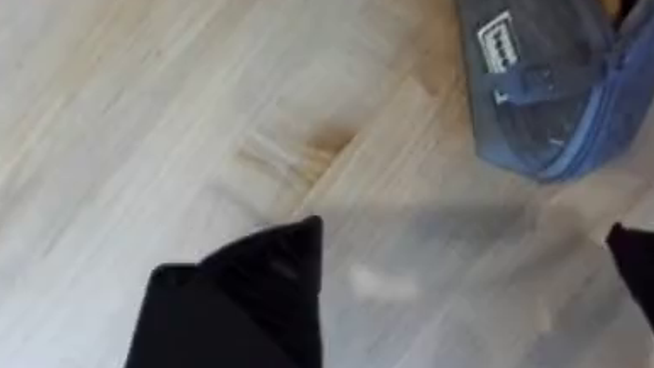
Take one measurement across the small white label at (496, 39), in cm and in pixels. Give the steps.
True size: about 2.4 cm
Edge pixels: (493, 19), (502, 71)
Apparent size = sqrt((502 - 493)^2 + (71 - 19)^2) = 53 px
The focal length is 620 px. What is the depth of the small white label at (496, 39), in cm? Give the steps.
Depth = focal length * true size / apparent size = 620 * 2.4 / 53 = 28.1 cm
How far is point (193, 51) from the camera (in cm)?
34.8
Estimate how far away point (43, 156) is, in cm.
35.1
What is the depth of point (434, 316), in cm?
31.6
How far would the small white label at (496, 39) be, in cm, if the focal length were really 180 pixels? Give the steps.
Depth = focal length * true size / apparent size = 180 * 2.4 / 53 = 8.2 cm
